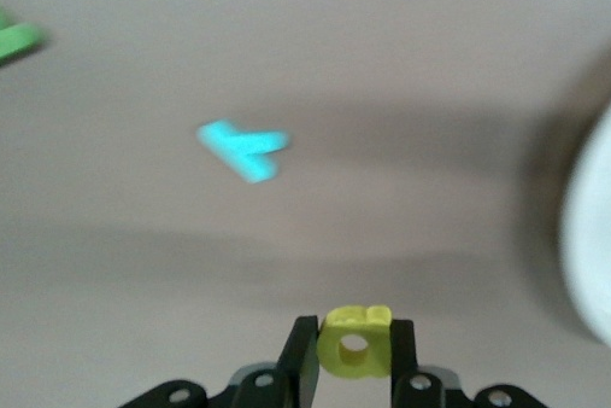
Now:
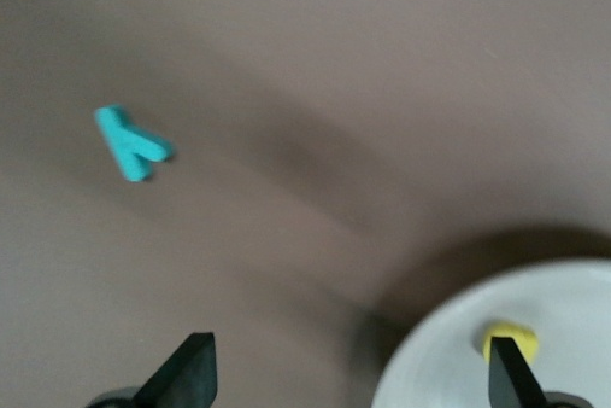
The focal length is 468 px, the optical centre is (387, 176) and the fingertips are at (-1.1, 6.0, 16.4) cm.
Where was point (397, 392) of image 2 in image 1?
[588, 253]
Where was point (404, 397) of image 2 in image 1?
[595, 255]
